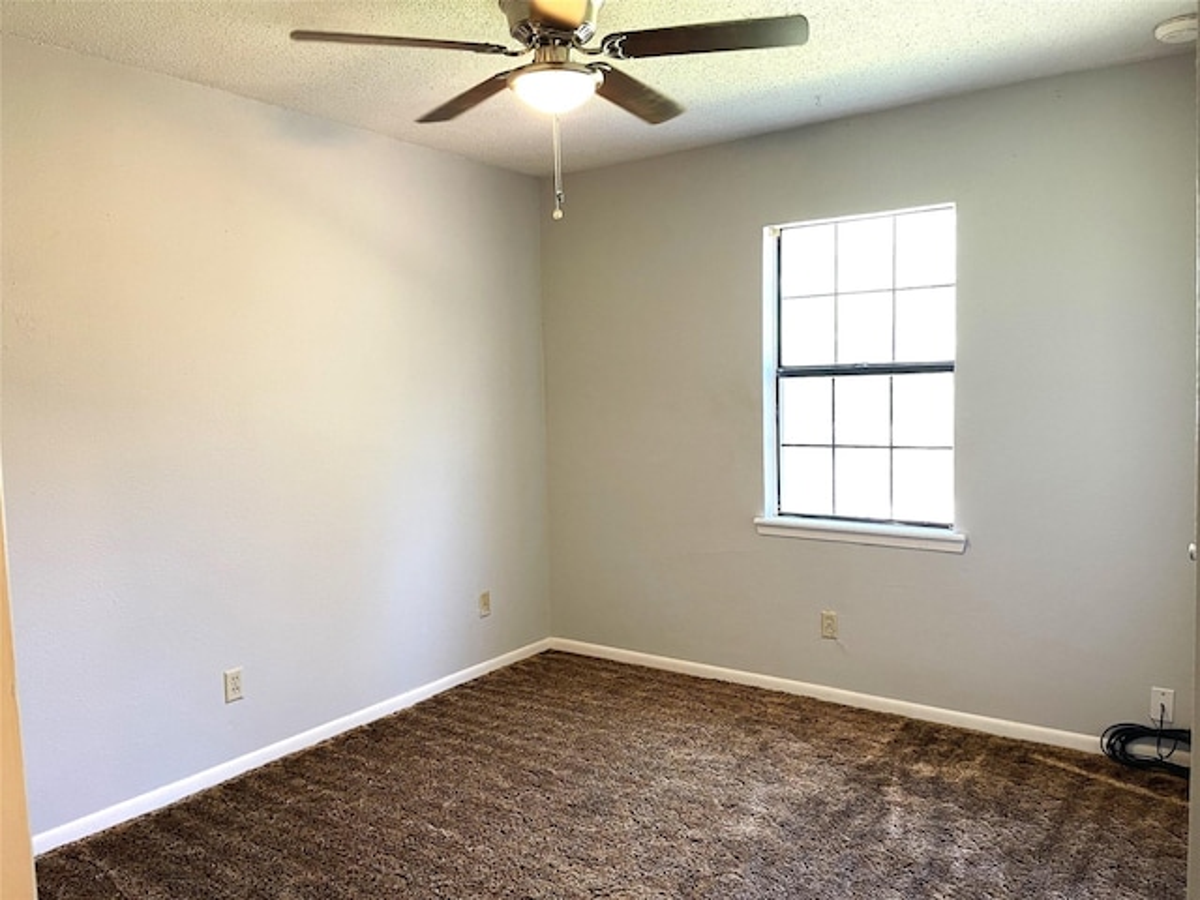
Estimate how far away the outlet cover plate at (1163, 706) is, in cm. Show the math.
Edge pixels: (1162, 687), (1161, 725)
True size ≈ 13.3 cm
Size in the image = √((1162 - 1161)² + (725 - 687)²) = 38 px
Focal length ≈ 880 px
Distance = focal length × true size / size in the image = 880 × 13.3 / 38 = 308.0 cm
